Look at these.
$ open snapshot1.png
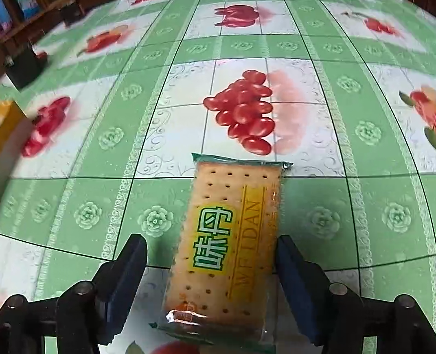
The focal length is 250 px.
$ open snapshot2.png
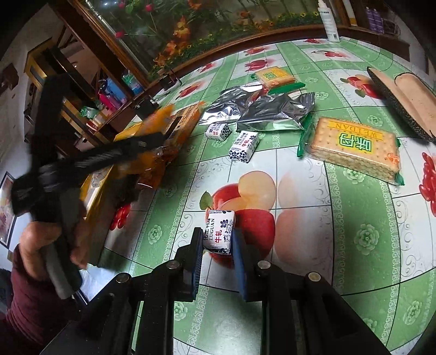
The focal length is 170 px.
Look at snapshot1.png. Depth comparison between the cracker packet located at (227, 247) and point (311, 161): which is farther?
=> It's point (311, 161).
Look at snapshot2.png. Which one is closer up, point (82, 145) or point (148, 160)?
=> Point (148, 160) is nearer.
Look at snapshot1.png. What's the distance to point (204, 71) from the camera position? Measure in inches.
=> 8.7 in, roughly.
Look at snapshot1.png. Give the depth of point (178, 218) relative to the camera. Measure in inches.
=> It's roughly 5.7 in from the lens.
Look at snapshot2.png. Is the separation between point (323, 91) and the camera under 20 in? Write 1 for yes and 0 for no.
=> 1
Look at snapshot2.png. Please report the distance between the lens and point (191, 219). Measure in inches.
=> Looks like 6.5 in.
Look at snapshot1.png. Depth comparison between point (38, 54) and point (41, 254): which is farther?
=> Point (38, 54) is further away.
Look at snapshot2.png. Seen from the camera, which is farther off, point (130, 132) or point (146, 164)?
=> That would be point (130, 132).
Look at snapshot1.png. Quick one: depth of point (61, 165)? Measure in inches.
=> Approximately 7.2 in.
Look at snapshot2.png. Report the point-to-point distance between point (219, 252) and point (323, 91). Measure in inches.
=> ~9.8 in
